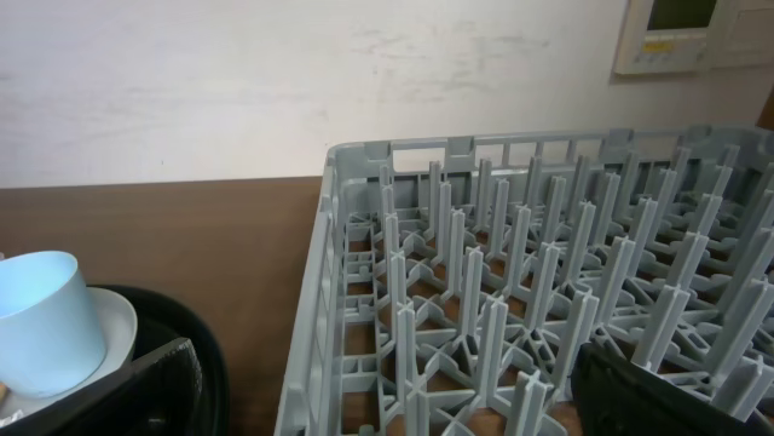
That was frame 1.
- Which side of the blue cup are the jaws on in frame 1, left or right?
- Right
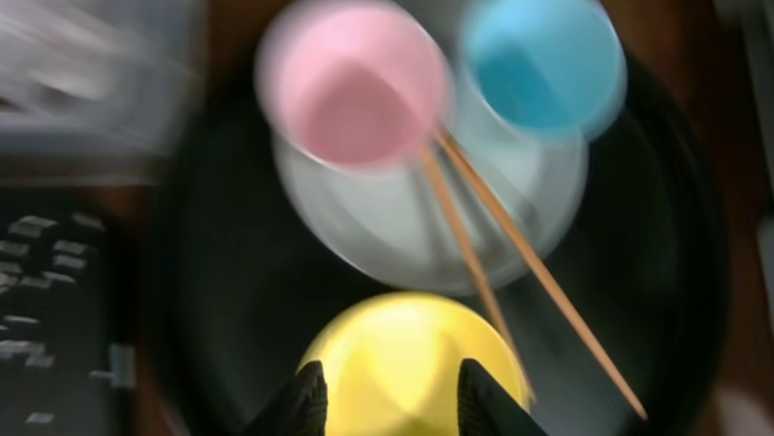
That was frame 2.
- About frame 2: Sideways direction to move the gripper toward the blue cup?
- Right
